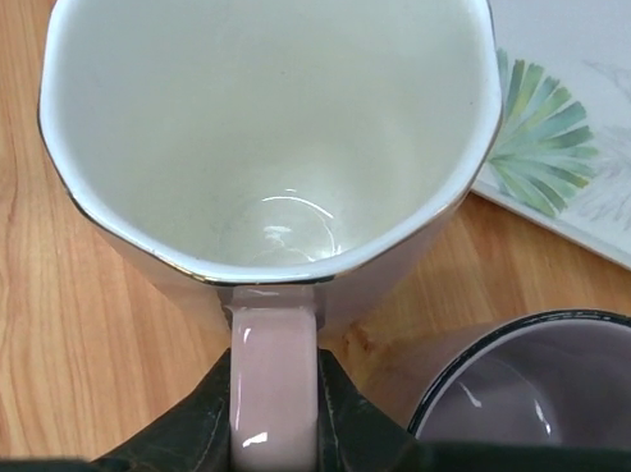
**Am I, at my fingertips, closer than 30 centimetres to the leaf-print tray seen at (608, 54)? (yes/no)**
yes

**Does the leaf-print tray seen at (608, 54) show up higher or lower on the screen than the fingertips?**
In the photo, the leaf-print tray seen at (608, 54) appears higher than the fingertips.

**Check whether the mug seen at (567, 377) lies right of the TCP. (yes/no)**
yes

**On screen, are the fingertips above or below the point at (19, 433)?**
In the frame, the fingertips are above the point at (19, 433).

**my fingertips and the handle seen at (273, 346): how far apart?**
About 4.7 centimetres from the handle seen at (273, 346).

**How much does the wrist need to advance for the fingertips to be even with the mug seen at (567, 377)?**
Approximately 1.8 centimetres.

